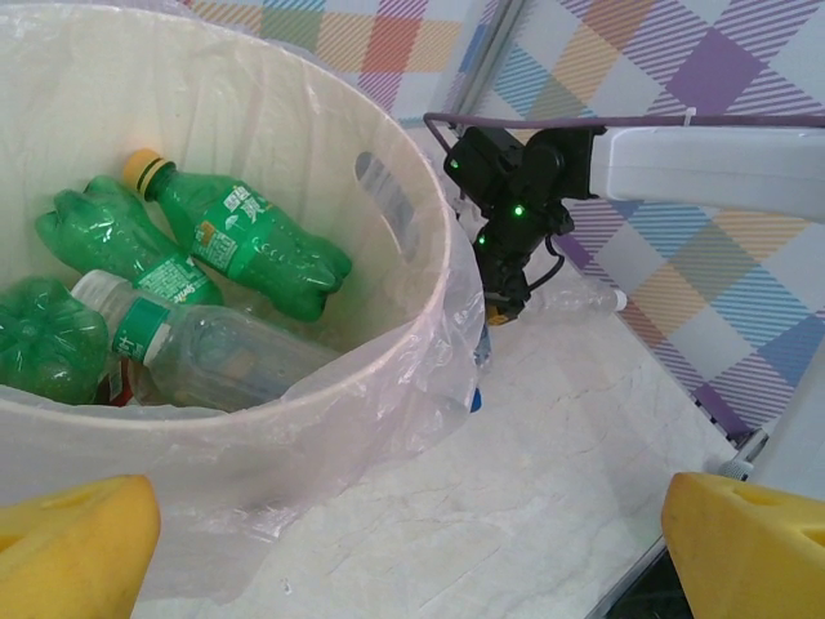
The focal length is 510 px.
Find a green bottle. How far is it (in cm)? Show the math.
Pixel: (222, 219)
Endpoints: (130, 160), (330, 293)
Apparent size = sqrt((330 - 130)^2 + (293 - 160)^2) = 240 px
Physical size: about 15.9 cm
Distance = focal length * physical size / apparent size = 510 * 15.9 / 240 = 33.8 cm
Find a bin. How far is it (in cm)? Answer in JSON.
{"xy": [105, 83], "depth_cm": 29.9}
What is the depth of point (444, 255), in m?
0.248
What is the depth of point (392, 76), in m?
0.831
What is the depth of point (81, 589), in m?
0.073
